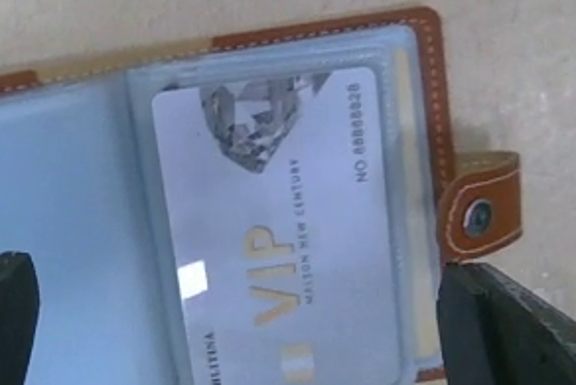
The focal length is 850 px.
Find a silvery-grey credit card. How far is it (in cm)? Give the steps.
Pixel: (271, 141)
Edges: (174, 252), (389, 226)
Apparent size = sqrt((389 - 174)**2 + (252 - 226)**2) = 217 px
True size ~ 5.5 cm
Depth = focal length * true size / apparent size = 850 * 5.5 / 217 = 21.5 cm
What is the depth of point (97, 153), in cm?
19.9
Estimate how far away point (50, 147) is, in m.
0.195
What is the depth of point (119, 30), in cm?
21.1
